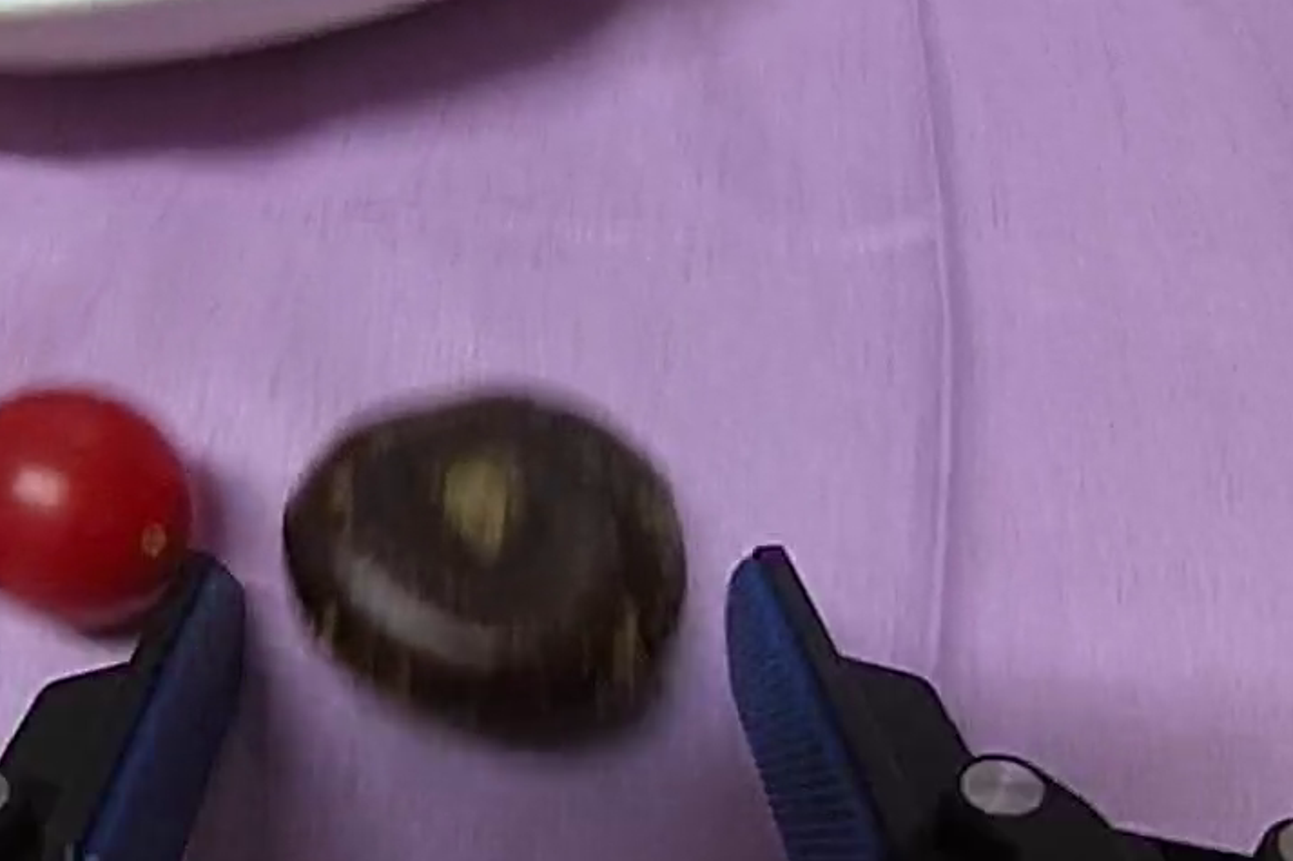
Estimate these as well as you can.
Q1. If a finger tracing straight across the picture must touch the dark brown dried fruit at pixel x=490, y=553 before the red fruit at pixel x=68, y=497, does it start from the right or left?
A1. right

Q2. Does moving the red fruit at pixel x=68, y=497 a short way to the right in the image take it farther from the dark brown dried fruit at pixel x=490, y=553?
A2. no

